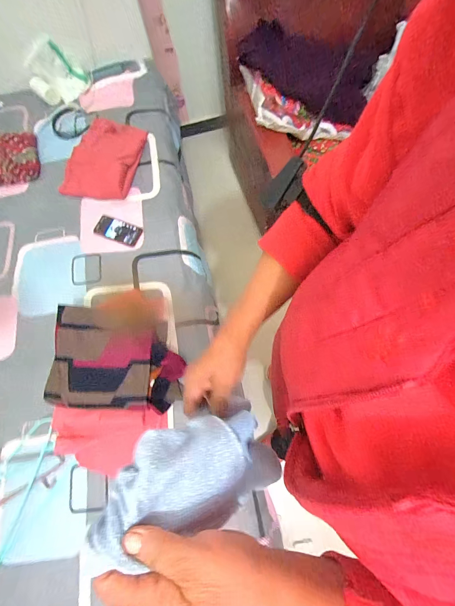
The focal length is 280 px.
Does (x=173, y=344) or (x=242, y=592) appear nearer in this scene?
(x=242, y=592)

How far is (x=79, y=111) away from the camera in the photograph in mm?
1104

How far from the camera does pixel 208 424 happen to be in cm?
28.0

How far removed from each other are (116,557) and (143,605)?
0.032 meters

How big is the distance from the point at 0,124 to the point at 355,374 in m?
1.699

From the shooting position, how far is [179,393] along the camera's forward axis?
76.7 centimetres

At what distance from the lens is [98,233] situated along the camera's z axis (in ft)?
3.187

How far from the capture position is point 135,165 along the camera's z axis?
3.232 feet

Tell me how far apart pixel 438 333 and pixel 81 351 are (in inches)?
30.59

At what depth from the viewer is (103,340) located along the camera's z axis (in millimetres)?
750

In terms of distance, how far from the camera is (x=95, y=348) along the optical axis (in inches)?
29.08

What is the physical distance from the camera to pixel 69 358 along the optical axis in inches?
28.27

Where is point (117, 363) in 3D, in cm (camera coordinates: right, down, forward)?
(-28.5, 15.6, 72.9)

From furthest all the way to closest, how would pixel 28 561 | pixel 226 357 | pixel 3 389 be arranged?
pixel 3 389 → pixel 28 561 → pixel 226 357

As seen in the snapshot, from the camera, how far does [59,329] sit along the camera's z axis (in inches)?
28.81

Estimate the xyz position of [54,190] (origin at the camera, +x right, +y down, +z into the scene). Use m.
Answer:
(-0.658, -0.430, 1.070)

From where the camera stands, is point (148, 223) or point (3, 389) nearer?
point (3, 389)

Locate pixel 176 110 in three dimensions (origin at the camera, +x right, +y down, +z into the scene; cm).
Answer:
(-29.0, -109.1, 158.9)

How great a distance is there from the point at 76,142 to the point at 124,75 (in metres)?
0.394

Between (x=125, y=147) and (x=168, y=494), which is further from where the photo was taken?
(x=125, y=147)

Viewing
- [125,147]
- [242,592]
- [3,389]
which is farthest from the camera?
[125,147]

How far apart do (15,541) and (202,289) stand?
2.615 ft

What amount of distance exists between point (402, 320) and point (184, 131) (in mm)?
1856
